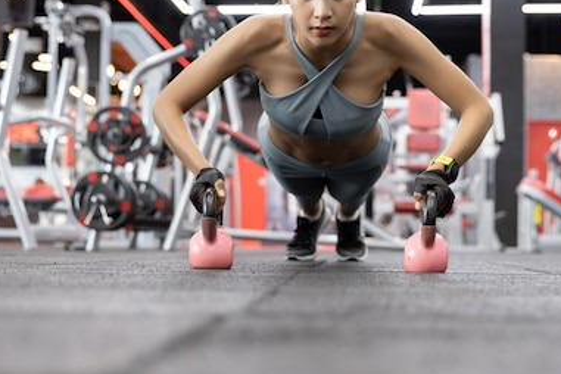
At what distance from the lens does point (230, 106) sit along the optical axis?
440 centimetres

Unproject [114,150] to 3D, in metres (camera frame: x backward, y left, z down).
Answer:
(-3.75, 0.75, -0.16)

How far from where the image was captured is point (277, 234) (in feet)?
15.2

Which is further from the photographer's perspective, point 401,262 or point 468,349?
point 401,262

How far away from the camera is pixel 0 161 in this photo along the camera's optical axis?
4163 mm

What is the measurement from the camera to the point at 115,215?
3.71m

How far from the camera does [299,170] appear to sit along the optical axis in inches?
86.6

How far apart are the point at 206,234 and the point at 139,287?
0.59 metres

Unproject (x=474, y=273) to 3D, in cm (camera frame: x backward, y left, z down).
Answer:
(-175, -42, 18)

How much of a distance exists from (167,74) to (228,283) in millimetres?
4320

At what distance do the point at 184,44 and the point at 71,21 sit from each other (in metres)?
1.32

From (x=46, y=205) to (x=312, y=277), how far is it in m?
3.64

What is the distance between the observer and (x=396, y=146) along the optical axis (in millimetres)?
7471

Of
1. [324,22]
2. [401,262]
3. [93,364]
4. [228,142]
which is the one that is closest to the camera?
[93,364]

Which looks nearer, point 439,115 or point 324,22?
point 324,22

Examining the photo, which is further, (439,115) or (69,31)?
(439,115)

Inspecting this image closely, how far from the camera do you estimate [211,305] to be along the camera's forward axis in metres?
0.90

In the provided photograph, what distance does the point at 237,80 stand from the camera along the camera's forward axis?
445 cm

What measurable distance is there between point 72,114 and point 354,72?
207 inches

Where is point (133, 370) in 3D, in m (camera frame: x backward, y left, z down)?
(-0.53, 0.09, 0.12)

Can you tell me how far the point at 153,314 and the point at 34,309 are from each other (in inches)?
5.0

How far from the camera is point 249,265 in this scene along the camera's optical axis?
2.03m

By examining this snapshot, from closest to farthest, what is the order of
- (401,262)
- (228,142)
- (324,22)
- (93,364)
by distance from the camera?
(93,364)
(324,22)
(401,262)
(228,142)
